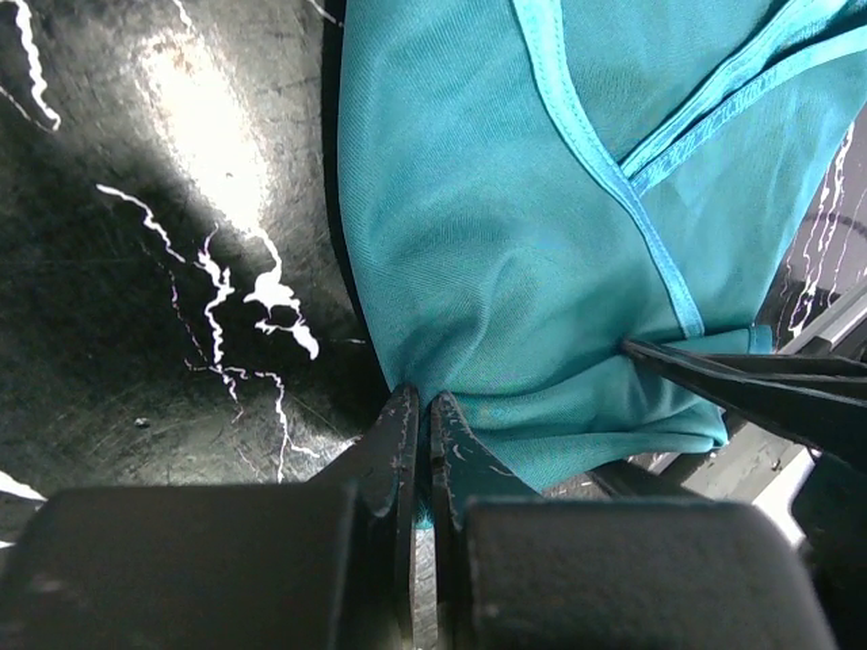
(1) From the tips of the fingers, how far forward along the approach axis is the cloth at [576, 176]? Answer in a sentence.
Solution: The gripper's remaining advance to be level with the cloth at [576, 176] is 5.3 centimetres.
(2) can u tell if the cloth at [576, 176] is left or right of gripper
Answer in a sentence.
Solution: The cloth at [576, 176] is positioned to the gripper's right.
